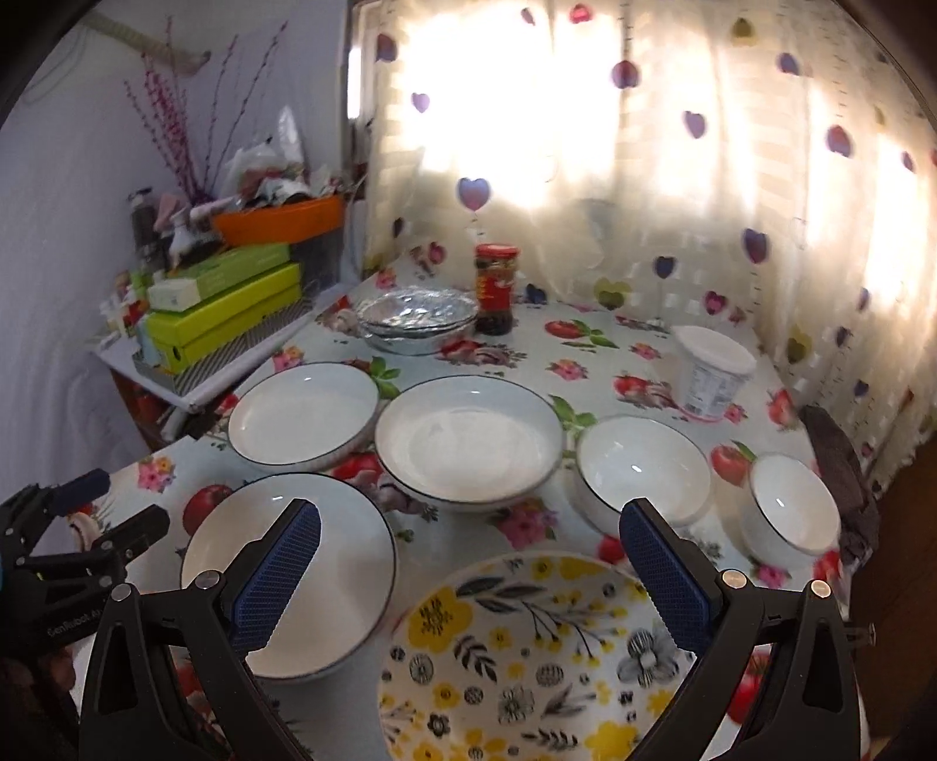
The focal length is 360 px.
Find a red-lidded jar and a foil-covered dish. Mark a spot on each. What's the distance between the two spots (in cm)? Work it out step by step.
Red-lidded jar: at (496, 260), depth ≈ 49.0 cm
Foil-covered dish: at (404, 312), depth ≈ 58.1 cm
Gap across the image ≈ 15.6 cm
Depth gap = 58.1 − 49.0 = 9.1 cm
Total distance = √(gap across the image² + depth gap²) = √(15.6² + 9.1²) = 18.1 cm
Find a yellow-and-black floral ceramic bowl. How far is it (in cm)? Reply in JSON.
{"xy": [534, 656], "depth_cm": 18.3}
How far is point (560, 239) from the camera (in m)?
0.585
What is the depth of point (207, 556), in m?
0.213
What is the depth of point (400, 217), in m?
0.651
